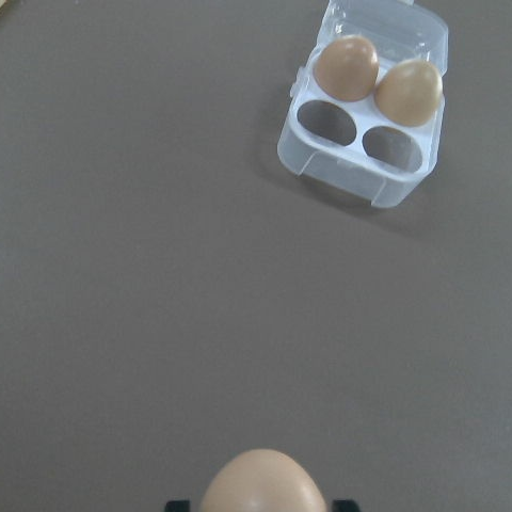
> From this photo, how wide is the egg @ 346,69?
about 4.2 cm
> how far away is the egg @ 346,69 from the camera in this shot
about 32.2 cm
